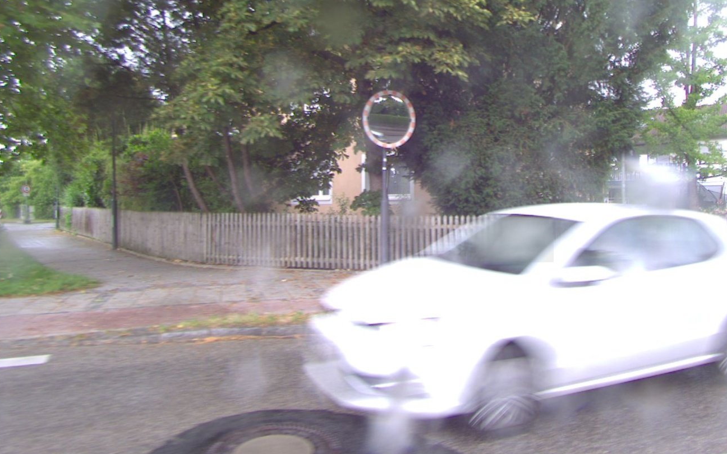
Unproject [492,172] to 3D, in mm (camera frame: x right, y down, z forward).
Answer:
(2397, -962, 10053)

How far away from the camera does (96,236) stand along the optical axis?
1806cm

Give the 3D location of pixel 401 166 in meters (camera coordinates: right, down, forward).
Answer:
(0.84, -1.26, 11.94)

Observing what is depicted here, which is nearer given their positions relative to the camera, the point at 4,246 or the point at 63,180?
the point at 4,246

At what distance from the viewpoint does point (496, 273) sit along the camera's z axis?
4132 millimetres

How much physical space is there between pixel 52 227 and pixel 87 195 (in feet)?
19.2

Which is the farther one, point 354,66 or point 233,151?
point 233,151

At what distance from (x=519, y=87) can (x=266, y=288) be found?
5481 mm

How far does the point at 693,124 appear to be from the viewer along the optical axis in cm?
1317

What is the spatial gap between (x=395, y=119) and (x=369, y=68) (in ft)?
3.20

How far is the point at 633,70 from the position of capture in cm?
964

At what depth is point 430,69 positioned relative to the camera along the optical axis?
30.9 ft

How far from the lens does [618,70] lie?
9.28m

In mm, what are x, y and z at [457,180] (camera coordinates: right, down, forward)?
(1765, -829, 10157)

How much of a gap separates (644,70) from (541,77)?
7.40ft

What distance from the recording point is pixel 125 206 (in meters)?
14.8

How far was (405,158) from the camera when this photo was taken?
11.3m

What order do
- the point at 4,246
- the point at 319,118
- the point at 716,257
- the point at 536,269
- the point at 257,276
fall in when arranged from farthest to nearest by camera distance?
the point at 4,246 > the point at 319,118 > the point at 257,276 > the point at 716,257 > the point at 536,269

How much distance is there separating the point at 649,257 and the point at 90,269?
962cm

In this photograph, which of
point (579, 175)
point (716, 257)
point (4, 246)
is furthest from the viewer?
point (4, 246)

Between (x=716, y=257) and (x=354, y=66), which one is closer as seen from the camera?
(x=716, y=257)

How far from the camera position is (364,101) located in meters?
9.47

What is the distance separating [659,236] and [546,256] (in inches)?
43.2
